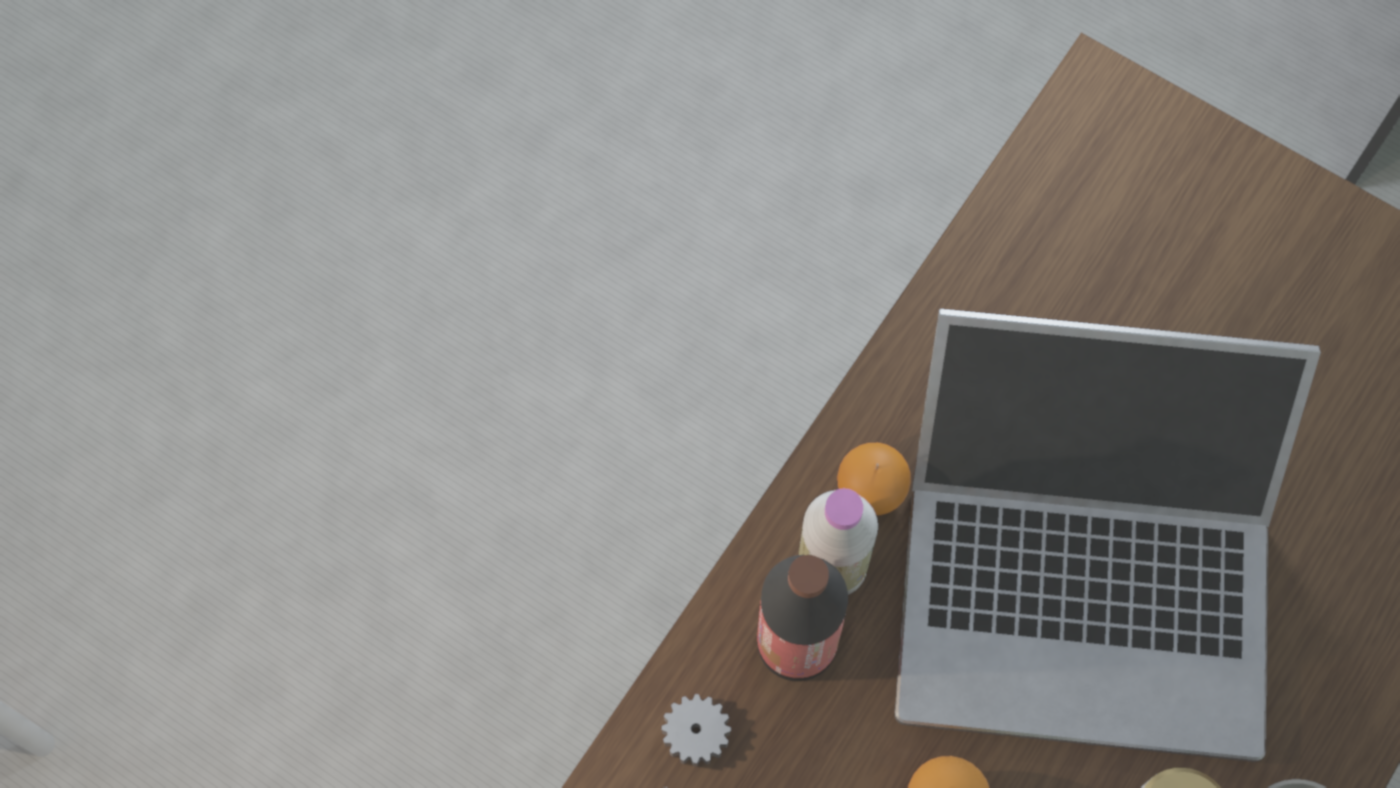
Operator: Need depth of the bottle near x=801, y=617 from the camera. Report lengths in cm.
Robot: 158 cm
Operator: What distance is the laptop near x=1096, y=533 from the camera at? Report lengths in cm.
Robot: 177 cm
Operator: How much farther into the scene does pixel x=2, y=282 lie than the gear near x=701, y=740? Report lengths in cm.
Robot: 87 cm
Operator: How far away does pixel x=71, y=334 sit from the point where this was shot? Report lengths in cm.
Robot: 254 cm
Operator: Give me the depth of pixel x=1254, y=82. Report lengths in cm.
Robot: 266 cm
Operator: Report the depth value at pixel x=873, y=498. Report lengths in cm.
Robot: 174 cm
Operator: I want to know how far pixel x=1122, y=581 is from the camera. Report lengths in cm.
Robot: 175 cm
